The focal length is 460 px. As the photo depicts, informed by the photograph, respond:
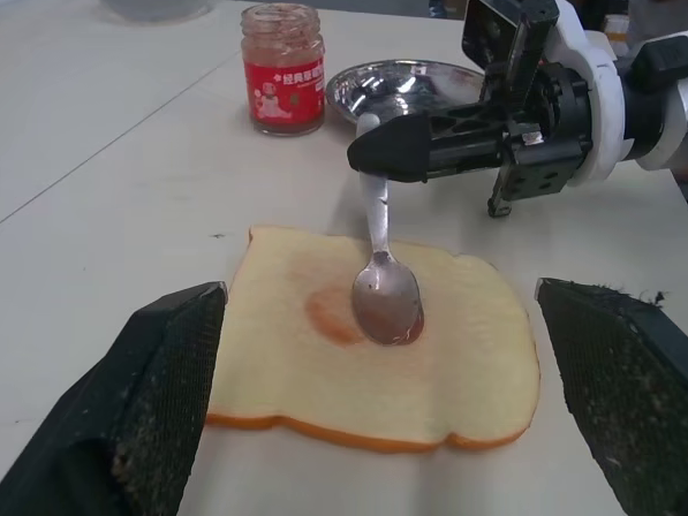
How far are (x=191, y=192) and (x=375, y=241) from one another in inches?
5.35

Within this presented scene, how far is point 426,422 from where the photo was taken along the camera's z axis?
0.164 meters

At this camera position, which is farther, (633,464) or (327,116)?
(327,116)

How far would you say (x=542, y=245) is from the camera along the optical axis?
25.0 cm

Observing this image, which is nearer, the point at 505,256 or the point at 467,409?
the point at 467,409

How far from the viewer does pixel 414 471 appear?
159 millimetres

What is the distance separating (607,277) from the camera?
232 millimetres

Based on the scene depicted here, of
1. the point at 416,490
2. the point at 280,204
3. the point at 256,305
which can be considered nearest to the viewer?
the point at 416,490

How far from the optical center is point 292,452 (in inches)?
6.43

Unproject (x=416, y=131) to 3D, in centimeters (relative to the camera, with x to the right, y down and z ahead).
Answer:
(3.3, -5.7, 20.5)

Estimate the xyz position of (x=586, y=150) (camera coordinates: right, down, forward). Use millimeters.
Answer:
(107, -48, 199)

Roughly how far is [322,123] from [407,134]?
0.533ft

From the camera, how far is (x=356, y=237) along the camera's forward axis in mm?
255

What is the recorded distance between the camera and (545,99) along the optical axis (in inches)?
7.87

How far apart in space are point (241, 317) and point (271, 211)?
92 millimetres

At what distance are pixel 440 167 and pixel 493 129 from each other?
0.095 ft

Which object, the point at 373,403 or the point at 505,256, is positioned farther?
the point at 505,256

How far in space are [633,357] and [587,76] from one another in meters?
0.166

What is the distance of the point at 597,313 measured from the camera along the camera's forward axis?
7.9cm

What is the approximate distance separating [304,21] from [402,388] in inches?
9.88

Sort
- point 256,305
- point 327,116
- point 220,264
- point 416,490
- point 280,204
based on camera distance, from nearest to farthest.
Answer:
point 416,490 < point 256,305 < point 220,264 < point 280,204 < point 327,116

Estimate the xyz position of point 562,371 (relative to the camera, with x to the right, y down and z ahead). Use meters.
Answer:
(0.045, 0.023, 0.093)

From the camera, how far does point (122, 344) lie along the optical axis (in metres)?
0.069
